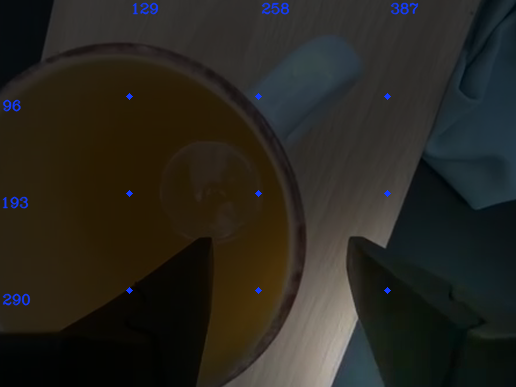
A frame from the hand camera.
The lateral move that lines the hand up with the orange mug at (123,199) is 6 centimetres to the left.
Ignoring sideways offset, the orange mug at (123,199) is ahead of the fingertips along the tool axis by 4 centimetres.
